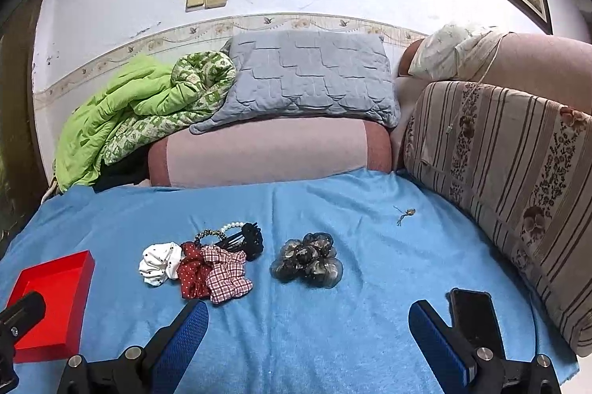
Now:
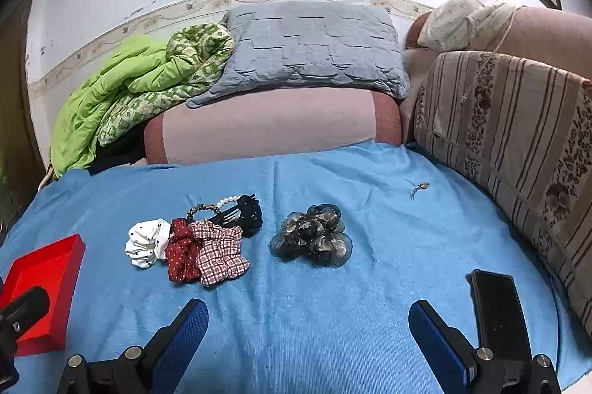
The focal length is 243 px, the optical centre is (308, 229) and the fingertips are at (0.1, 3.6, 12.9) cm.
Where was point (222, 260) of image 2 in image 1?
[229, 281]
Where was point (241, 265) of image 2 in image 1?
[246, 286]
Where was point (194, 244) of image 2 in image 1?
[204, 266]
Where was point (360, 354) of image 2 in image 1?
[349, 361]
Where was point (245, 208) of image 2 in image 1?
[248, 234]
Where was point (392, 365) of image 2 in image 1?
[377, 370]
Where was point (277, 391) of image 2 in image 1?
[279, 392]
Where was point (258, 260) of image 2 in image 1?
[260, 281]
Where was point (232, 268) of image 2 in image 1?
[238, 288]
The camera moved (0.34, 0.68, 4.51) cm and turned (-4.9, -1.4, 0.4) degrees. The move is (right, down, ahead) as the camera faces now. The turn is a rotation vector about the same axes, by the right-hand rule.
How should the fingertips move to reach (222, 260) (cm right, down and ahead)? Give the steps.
Same point in image 1: (229, 281)
Lens distortion: small
With the camera's turn undone = (229, 281) rotated by (4.9, 1.4, -0.4) degrees = (237, 260)
Parallax in x = 237 - 222 = 15 px
Pixels from centre = 237 - 308 = -71 px
Depth = (focal length * move right - pixels from centre * move ahead) / parallax = (243 * 0.34 - (-71) * 4.51) / 15 = (82.62 - (-320.21)) / 15 = 402.83 / 15 = 26.9 cm
Right of the camera ≈ -10.0 cm
Down from the camera ≈ 3.6 cm
From the fingertips = (right, down, depth) - fingertips = (-10.0, 3.6, 26.9) - (0.1, 3.6, 12.9) = (-10.1, 0.0, 14.0) cm
Between the fingers? no
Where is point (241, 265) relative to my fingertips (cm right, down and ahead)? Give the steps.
Same point in image 1: (246, 286)
Lens distortion: too large to triangulate
Estimated depth ≈ 29.1 cm
Right of the camera ≈ -8.3 cm
Down from the camera ≈ 4.4 cm
From the fingertips = (right, down, depth) - fingertips = (-8.3, 4.4, 29.1) - (0.1, 3.6, 12.9) = (-8.4, 0.8, 16.2) cm
Between the fingers? no
